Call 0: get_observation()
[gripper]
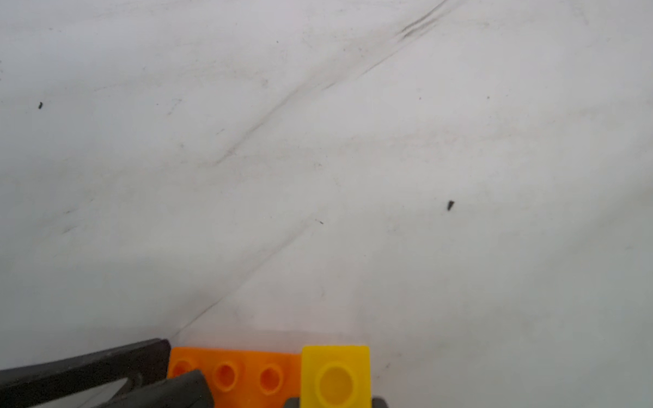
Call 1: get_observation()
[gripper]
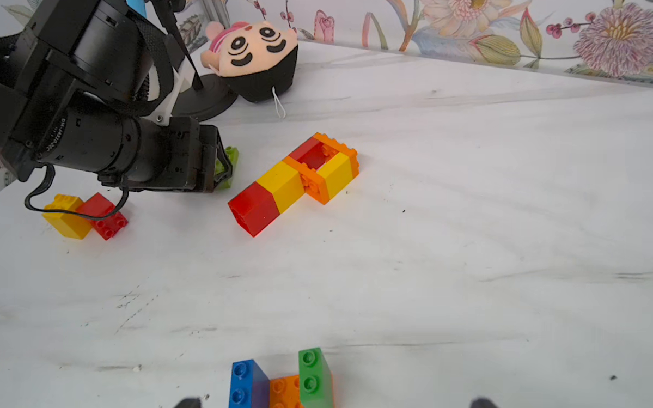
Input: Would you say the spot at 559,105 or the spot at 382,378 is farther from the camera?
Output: spot at 559,105
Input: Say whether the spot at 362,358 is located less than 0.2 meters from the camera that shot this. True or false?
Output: false
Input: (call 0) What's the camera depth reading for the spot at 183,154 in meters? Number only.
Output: 0.172
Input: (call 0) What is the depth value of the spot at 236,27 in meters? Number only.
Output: 0.191
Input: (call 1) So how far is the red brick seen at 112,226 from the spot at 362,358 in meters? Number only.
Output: 0.331
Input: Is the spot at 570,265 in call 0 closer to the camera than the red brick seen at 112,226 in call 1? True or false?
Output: true
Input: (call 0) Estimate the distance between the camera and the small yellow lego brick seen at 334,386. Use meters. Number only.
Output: 0.081
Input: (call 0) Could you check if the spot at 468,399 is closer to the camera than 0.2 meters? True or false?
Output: true
